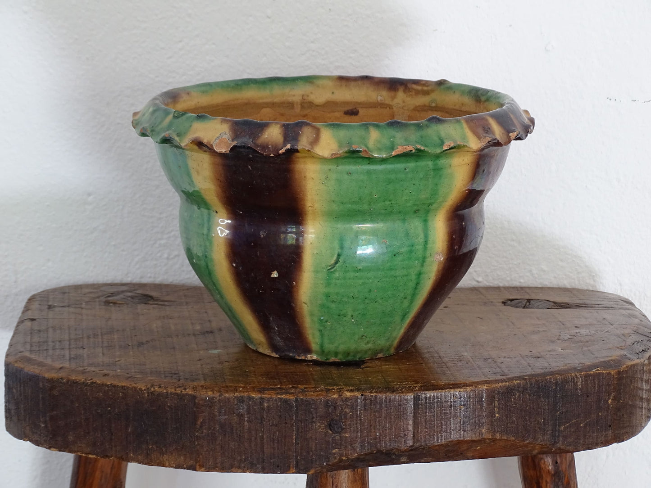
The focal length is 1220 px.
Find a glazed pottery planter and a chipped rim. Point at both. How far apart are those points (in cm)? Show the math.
Glazed pottery planter: at (332, 203), depth ≈ 73.4 cm
Chipped rim: at (334, 134), depth ≈ 70.1 cm
Difference across the image ≈ 3.9 cm
Depth difference = 73.4 - 70.1 = 3.3 cm
Total distance = √(difference across the image² + depth difference²) = √(3.9² + 3.3²) = 5.1 cm
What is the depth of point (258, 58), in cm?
94.0
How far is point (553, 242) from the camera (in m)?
1.00
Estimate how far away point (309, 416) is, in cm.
73.8
